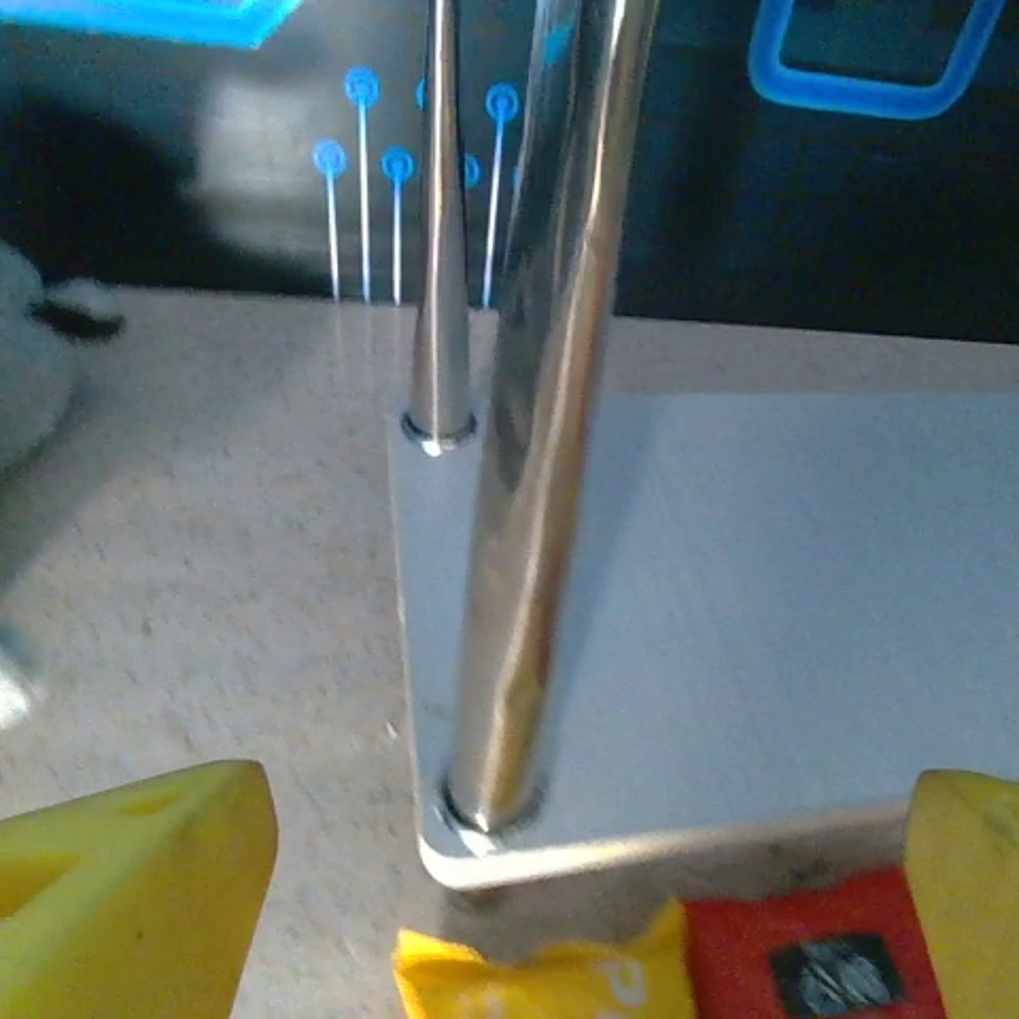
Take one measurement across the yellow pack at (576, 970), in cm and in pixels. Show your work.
True span ≈ 8.4 cm
Opposite edges: (400, 988), (683, 960)
Apparent span = √((683 - 400)² + (988 - 960)²) = 284 px
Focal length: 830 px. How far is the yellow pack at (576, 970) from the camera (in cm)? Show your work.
Depth = focal length · true span / apparent span = 830 · 8.4 / 284 = 24.5 cm
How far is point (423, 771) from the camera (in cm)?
23.6
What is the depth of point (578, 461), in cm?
14.5
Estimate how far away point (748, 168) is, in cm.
48.3
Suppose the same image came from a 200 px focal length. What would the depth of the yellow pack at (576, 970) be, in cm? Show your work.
Depth = focal length · true span / apparent span = 200 · 8.4 / 284 = 5.9 cm
